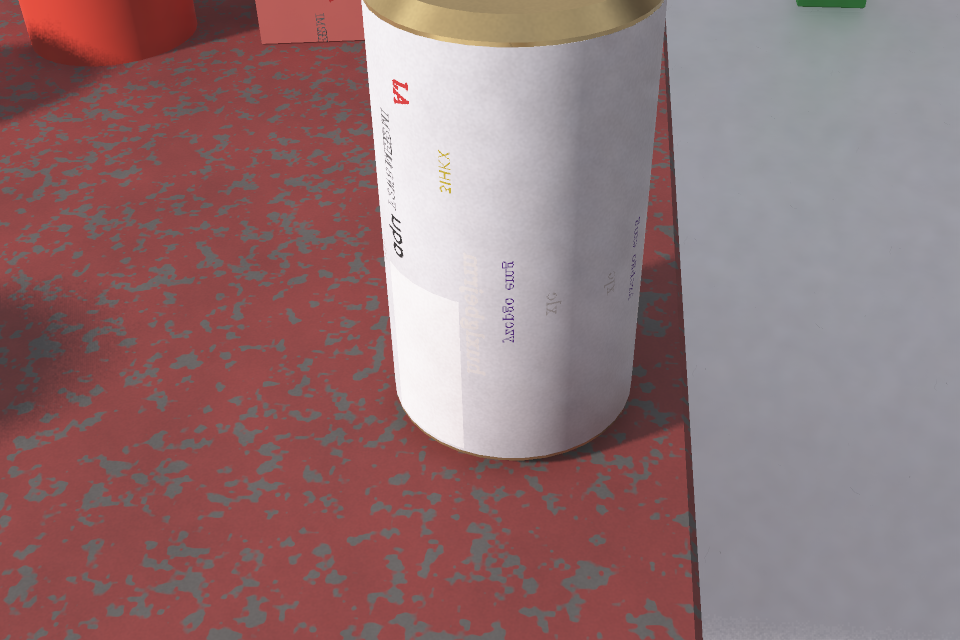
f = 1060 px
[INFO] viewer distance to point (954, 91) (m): 2.097
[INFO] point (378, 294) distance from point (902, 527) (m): 1.069
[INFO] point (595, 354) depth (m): 0.260
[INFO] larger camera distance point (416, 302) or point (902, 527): point (902, 527)
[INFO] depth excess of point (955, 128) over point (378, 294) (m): 1.642
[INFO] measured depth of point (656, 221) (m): 0.368
